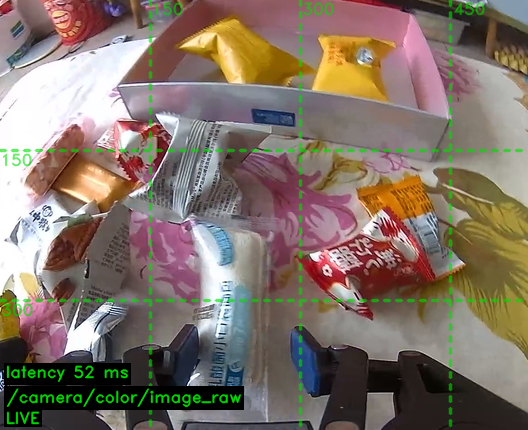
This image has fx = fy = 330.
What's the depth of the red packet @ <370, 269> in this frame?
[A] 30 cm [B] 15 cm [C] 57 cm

B

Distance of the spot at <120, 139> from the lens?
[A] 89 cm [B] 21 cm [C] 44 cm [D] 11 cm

B

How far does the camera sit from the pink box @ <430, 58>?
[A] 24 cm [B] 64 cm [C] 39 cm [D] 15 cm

A

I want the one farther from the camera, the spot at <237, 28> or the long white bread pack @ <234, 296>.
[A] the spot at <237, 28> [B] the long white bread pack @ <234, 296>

A

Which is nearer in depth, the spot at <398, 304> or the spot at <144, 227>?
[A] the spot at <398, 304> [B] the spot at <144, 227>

A

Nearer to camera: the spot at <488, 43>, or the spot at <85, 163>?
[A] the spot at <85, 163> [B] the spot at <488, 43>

A

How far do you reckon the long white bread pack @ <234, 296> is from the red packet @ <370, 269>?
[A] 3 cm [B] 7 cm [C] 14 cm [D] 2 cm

B

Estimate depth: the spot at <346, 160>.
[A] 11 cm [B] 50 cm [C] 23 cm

C

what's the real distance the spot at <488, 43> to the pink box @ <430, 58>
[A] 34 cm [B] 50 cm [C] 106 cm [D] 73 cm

C

